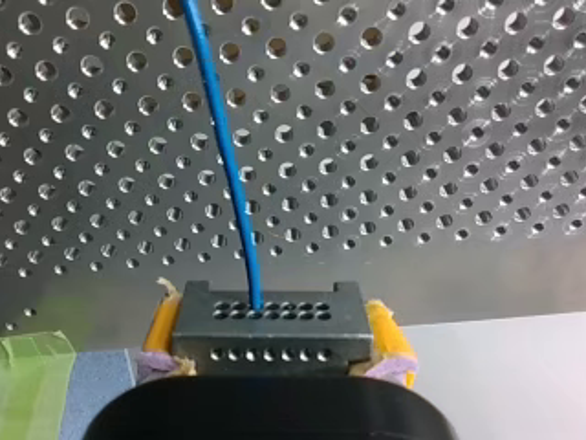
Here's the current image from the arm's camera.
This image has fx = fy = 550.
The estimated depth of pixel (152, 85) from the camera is 243 mm.
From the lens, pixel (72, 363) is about 341 mm away.
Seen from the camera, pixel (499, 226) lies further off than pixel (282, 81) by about 56 mm.
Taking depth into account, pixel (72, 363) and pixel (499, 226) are 267 mm apart.
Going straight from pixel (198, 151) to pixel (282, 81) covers 52 mm.
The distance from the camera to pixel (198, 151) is 263 mm.
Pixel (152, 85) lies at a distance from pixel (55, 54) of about 42 mm.
